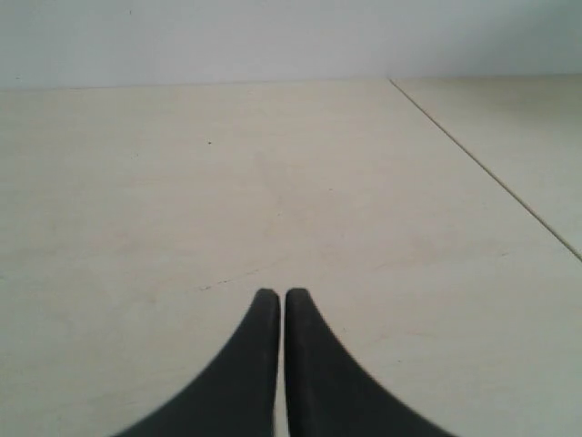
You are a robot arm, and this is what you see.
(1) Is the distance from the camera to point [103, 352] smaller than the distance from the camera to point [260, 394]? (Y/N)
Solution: N
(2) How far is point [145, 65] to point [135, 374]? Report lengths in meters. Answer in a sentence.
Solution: As the crow flies, point [145, 65] to point [135, 374] is 0.447 meters.
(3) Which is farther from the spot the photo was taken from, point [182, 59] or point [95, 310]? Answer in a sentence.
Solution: Between point [182, 59] and point [95, 310], the object deeper in the scene is point [182, 59].
